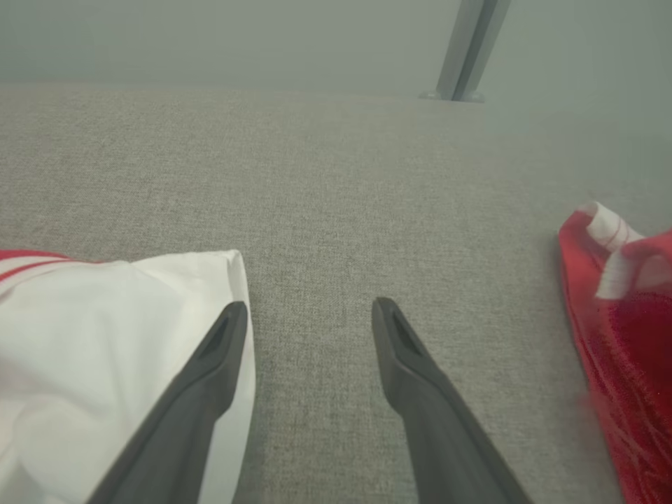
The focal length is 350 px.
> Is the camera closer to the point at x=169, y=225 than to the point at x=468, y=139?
Yes.
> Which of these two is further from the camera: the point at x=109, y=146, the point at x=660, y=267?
point at x=109, y=146
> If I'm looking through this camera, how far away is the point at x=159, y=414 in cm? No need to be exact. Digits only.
6
